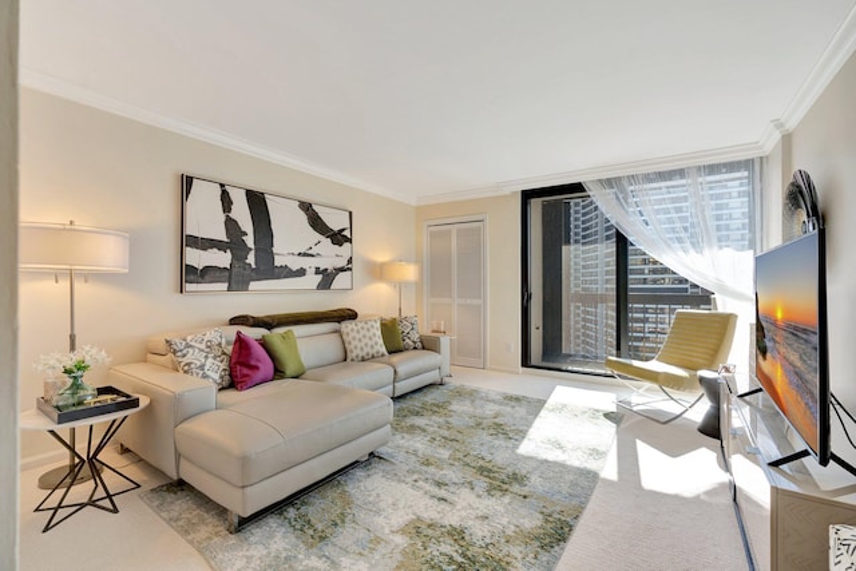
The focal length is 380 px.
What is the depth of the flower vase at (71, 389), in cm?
202.3
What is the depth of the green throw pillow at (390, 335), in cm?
424.6
